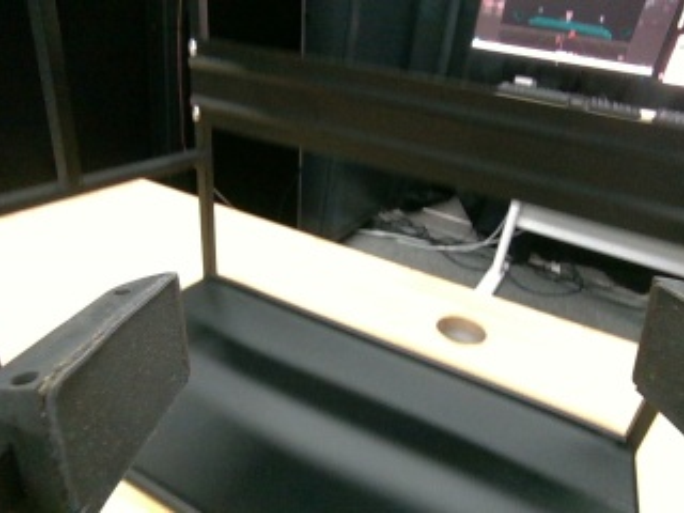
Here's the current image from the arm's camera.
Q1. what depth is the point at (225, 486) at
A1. Maybe 8.6 inches.

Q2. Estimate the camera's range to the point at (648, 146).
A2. 7.7 inches or so.

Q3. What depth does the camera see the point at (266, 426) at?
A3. I'd say 9.9 inches.

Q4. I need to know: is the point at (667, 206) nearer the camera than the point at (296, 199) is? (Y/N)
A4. Y.

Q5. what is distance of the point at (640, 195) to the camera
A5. It's 7.9 inches away.

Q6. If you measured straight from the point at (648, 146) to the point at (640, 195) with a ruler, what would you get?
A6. Approximately 0.8 inches.

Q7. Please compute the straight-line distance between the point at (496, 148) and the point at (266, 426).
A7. I'd say 7.4 inches.

